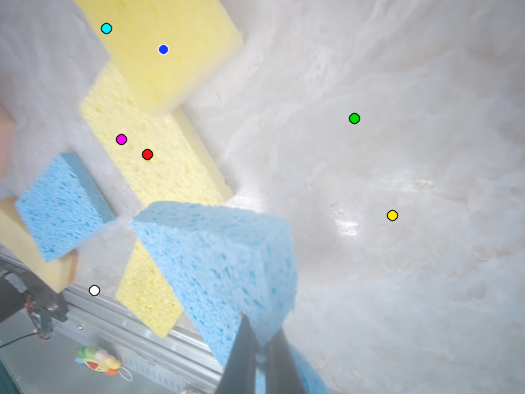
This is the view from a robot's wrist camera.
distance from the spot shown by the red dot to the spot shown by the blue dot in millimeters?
About 73 mm apart.

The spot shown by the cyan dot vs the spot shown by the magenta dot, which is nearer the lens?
The spot shown by the cyan dot, by the look of it.

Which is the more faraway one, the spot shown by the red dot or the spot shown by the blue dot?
The spot shown by the red dot, by depth.

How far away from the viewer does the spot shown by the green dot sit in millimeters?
The depth is 131 mm.

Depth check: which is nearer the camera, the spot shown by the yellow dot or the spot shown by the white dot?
The spot shown by the yellow dot sits closer.

